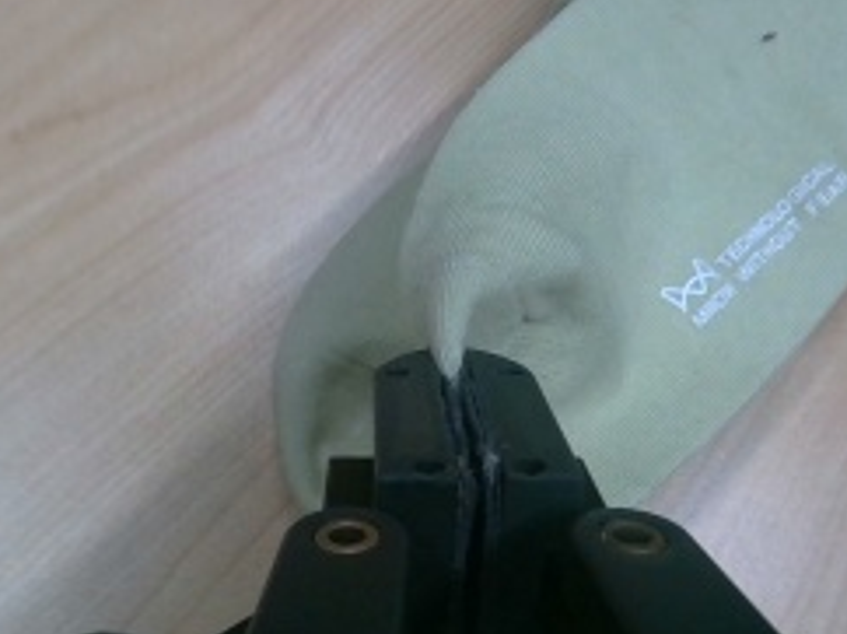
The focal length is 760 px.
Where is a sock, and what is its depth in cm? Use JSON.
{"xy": [624, 239], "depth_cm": 13.8}
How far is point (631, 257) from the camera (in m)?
0.138
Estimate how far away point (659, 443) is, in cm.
14.1
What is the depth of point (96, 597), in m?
0.147
